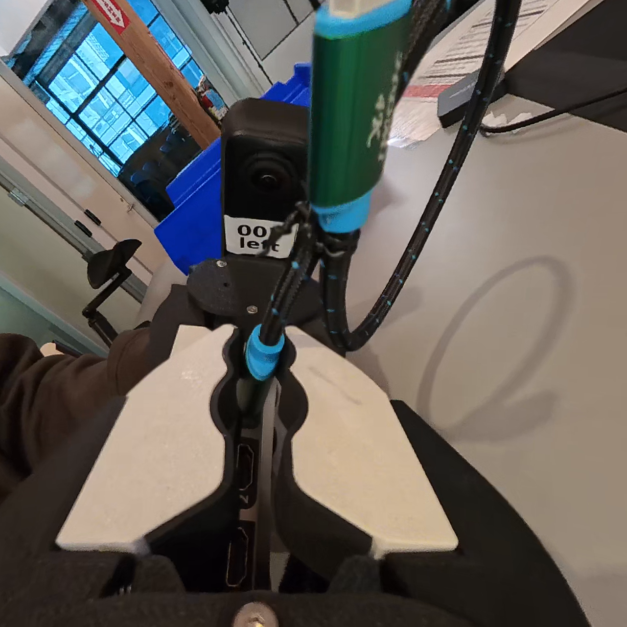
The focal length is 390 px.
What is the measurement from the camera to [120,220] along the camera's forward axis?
146.07 inches

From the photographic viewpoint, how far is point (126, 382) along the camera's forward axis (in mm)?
301

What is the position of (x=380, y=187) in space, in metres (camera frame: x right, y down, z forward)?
(0.063, -0.127, 0.437)

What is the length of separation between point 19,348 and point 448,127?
1.619 ft

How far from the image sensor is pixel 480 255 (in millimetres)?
286

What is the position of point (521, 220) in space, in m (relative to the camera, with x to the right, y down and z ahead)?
(0.132, -0.058, 0.288)

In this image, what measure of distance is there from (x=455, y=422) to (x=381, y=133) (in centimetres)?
17.1

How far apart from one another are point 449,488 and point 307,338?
59mm

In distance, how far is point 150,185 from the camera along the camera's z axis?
4.94 meters

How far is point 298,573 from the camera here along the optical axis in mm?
192

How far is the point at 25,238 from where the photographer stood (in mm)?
2754

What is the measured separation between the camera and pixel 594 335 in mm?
205

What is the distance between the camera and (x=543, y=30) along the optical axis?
0.45m

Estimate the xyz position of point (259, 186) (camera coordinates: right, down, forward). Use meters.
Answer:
(-0.028, -0.059, 0.194)

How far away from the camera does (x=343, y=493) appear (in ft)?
0.23
